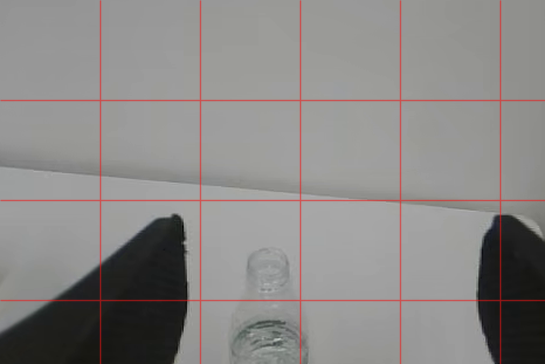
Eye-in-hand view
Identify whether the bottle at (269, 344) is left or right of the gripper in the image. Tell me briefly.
Left, judging by the image.

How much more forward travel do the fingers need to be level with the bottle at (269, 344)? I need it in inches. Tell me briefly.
Around 7.0 inches forward.

